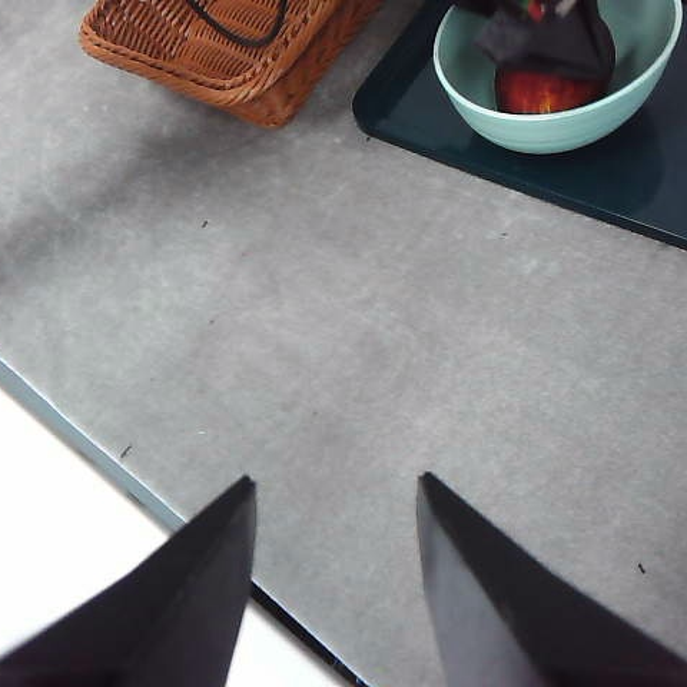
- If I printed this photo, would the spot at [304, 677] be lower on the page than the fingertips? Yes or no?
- Yes.
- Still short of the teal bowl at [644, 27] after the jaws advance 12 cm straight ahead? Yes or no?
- Yes.
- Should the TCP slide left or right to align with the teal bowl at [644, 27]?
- Right.
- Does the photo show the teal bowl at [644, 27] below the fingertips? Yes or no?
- No.
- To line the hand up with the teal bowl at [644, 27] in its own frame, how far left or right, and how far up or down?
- 16.2 cm to the right, 10.3 cm up.
